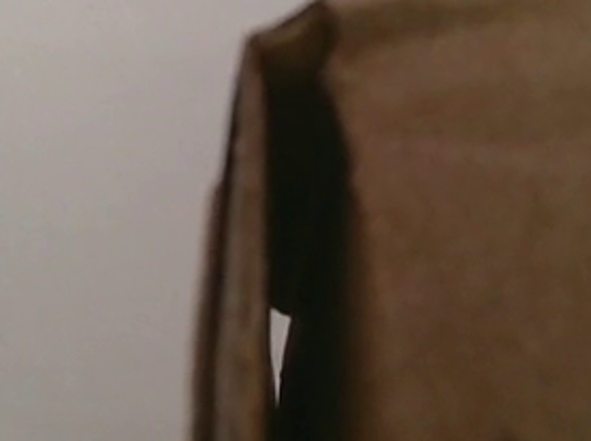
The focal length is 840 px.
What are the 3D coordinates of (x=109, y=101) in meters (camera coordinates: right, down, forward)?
(-0.047, -0.030, 0.210)

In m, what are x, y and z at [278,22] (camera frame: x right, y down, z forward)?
(-0.005, -0.054, 0.227)

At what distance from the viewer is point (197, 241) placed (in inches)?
8.04

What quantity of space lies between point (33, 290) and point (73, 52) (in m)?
0.062

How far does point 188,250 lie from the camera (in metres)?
0.203

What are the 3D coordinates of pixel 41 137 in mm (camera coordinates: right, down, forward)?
(-62, -21, 203)

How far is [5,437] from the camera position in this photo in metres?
0.183

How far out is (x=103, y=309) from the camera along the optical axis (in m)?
0.195

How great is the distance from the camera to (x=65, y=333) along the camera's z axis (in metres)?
0.192

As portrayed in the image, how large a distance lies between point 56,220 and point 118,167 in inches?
0.79

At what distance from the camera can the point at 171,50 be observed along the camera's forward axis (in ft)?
0.713

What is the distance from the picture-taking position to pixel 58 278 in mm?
195

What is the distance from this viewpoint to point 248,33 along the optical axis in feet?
0.735

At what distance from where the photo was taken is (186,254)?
20.3cm
